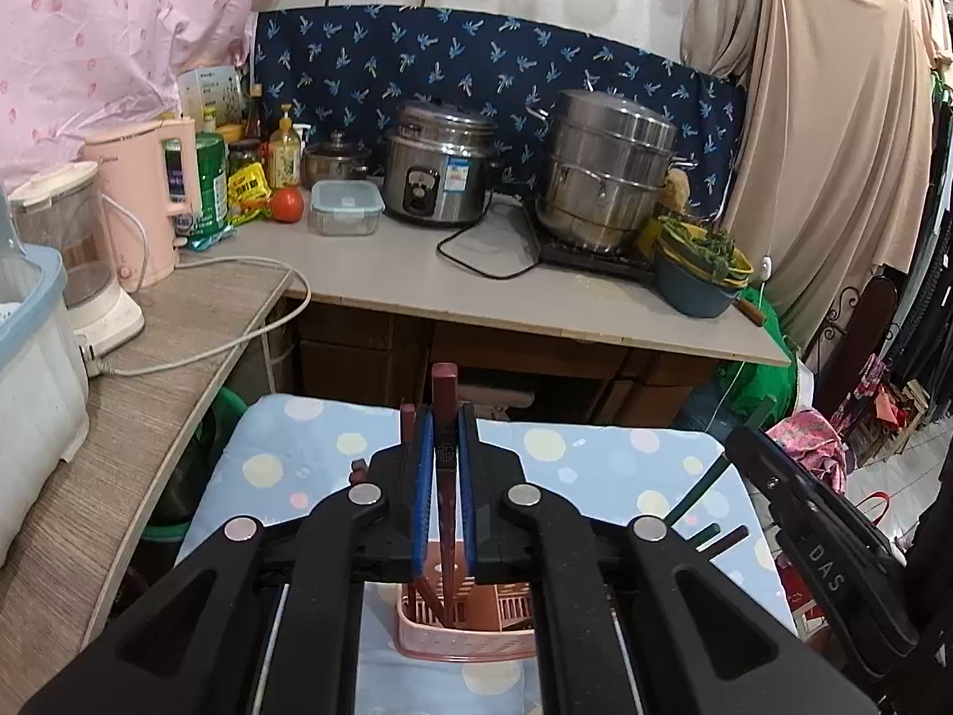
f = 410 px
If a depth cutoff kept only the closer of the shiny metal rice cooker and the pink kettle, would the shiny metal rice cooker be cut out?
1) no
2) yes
2)
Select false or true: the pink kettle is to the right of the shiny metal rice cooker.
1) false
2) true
1)
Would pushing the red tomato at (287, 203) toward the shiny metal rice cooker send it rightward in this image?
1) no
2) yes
2)
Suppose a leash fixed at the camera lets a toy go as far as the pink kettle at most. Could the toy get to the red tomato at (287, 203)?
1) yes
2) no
2)
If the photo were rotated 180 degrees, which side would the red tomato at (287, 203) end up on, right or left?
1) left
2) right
2)
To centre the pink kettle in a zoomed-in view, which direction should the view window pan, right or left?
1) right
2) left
2)
